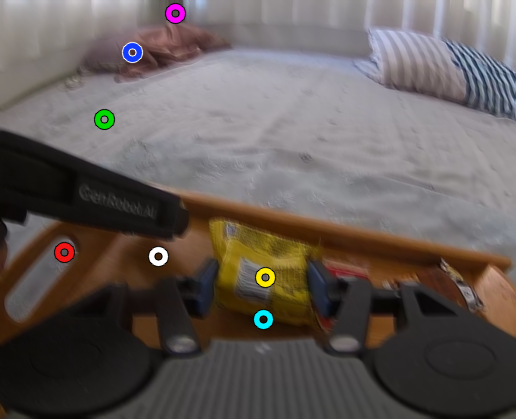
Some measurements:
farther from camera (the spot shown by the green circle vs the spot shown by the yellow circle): spot shown by the green circle
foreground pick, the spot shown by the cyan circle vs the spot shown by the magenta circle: spot shown by the cyan circle
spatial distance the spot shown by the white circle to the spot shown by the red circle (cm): 8
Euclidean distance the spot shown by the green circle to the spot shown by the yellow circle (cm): 46
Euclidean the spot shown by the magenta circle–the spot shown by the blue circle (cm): 61
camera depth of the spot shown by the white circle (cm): 19
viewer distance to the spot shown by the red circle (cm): 18
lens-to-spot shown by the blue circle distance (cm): 76
